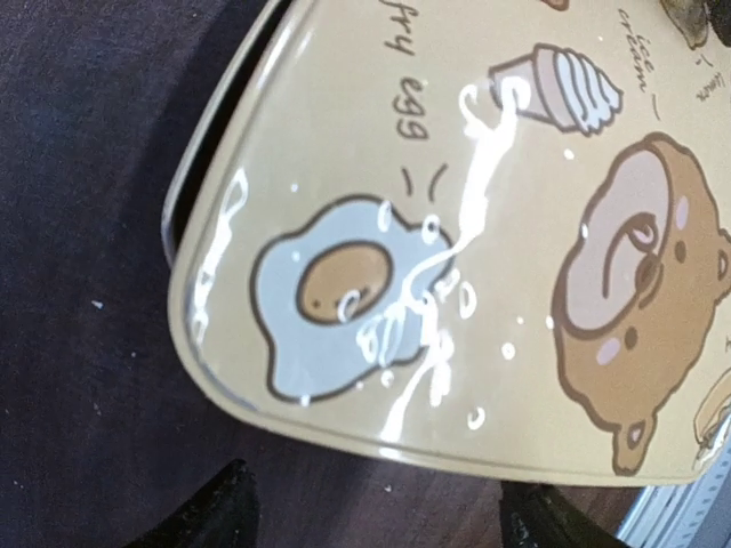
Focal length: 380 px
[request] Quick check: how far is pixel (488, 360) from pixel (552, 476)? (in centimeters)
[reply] 3.7 cm.
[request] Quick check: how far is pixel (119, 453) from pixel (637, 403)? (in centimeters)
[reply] 17.2 cm.
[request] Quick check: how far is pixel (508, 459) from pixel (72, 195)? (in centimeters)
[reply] 15.2 cm.
